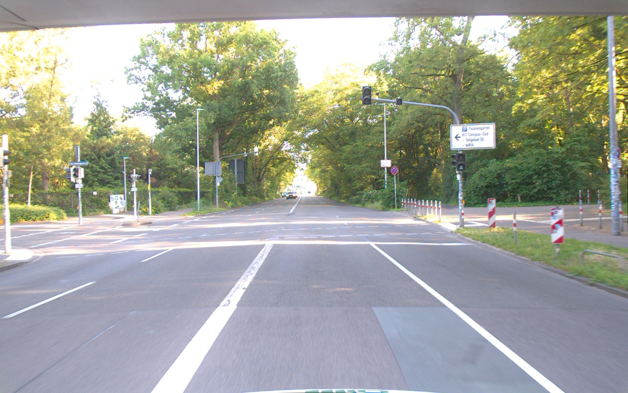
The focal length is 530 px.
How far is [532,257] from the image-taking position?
1231 cm

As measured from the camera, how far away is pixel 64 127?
3814 cm

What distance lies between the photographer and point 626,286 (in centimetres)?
859

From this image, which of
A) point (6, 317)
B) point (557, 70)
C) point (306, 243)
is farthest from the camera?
point (557, 70)

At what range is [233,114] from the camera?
170ft

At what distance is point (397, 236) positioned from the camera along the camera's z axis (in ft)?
59.7

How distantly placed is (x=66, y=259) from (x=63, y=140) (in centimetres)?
2512

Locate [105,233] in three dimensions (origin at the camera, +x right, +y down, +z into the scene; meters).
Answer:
(-10.05, 1.78, 24.89)

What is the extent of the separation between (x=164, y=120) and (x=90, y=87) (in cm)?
1114

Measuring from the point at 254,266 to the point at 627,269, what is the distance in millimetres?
7058

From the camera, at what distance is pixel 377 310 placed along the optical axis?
6860mm

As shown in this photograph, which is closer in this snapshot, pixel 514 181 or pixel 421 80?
pixel 514 181

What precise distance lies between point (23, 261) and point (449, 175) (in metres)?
37.8

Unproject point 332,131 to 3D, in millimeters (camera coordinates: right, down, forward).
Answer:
(1760, -7948, 71130)

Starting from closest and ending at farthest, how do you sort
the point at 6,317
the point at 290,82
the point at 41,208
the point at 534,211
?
1. the point at 6,317
2. the point at 534,211
3. the point at 41,208
4. the point at 290,82

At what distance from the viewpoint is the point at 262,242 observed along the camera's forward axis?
16.5m

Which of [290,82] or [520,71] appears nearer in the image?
[520,71]

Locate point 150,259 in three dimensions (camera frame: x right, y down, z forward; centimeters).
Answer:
(-429, 161, 1343)

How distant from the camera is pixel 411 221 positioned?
26.7 meters

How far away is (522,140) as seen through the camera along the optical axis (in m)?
39.8

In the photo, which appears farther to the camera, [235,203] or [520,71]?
[235,203]

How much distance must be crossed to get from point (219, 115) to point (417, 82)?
69.8 feet

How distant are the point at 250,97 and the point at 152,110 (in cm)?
1210
